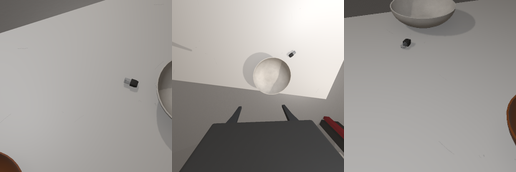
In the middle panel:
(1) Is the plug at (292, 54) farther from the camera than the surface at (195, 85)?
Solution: No
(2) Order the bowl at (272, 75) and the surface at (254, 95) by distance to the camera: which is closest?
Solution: The bowl at (272, 75)
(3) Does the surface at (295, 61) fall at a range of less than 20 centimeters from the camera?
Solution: No
